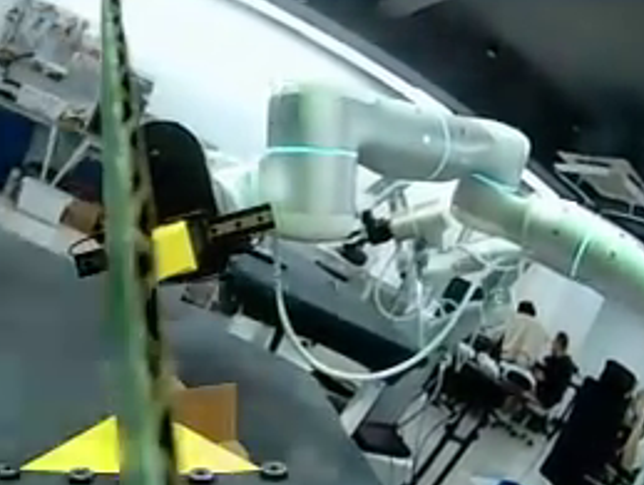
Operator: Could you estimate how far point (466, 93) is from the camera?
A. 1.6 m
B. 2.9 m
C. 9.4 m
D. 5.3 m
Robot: D
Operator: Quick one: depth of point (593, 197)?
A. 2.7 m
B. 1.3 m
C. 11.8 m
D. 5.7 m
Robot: D
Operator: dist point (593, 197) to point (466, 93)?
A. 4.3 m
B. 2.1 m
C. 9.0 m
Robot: B
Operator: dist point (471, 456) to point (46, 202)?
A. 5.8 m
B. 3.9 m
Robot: B
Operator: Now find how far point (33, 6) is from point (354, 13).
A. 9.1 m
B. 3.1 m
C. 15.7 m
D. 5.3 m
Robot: B
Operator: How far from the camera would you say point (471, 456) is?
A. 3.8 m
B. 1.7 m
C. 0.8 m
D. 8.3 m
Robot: A
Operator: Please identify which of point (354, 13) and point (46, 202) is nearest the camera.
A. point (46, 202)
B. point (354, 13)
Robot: A
